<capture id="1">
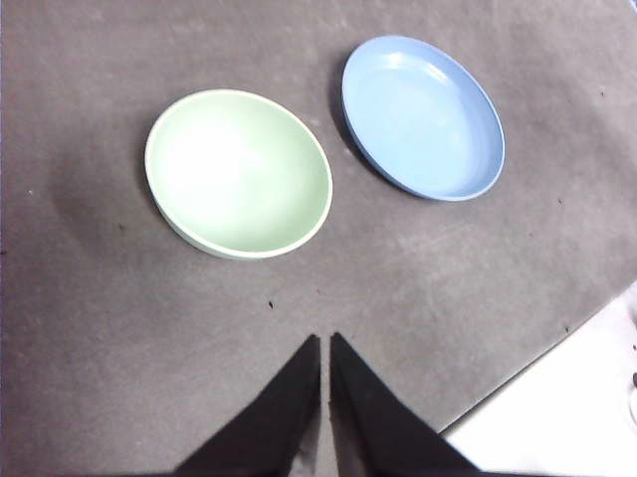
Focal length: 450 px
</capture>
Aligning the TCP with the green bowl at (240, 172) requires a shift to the left.
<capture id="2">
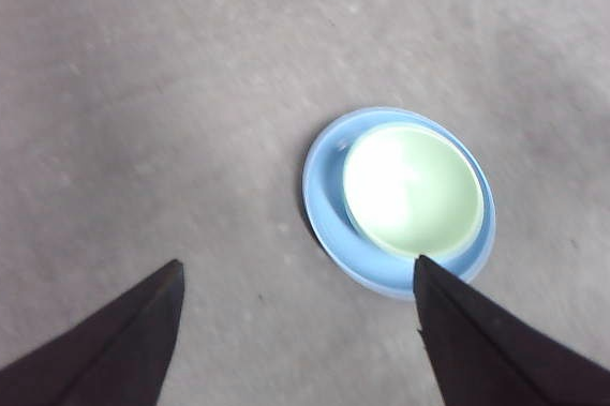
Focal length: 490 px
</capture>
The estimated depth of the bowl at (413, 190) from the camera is 519 mm.
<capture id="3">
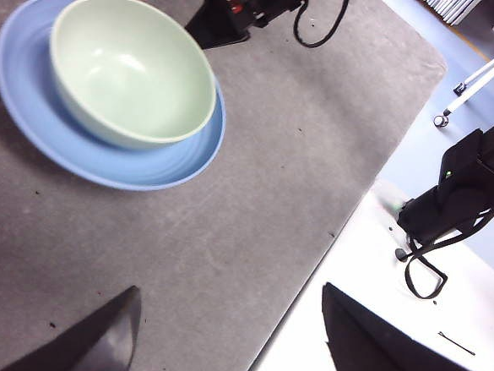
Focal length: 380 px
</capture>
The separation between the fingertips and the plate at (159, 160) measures 310 mm.
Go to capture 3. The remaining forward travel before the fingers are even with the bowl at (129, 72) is 362 mm.
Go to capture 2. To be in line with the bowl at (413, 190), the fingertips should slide 119 mm right.
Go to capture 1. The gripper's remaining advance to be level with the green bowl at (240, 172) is 267 mm.
